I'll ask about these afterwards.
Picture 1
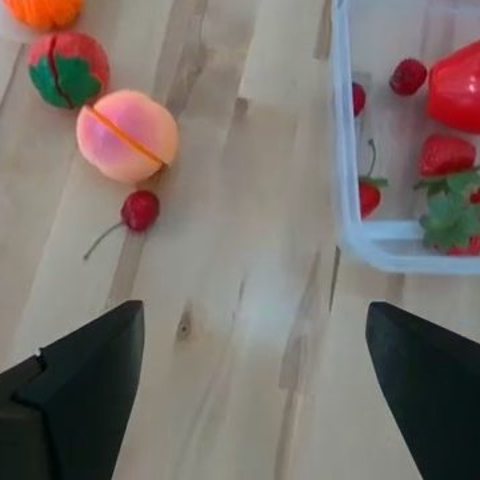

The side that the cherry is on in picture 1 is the left.
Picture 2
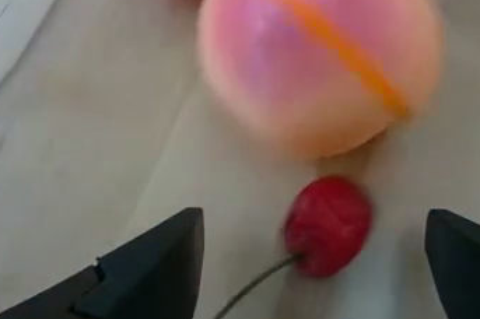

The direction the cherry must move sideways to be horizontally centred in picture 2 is left.
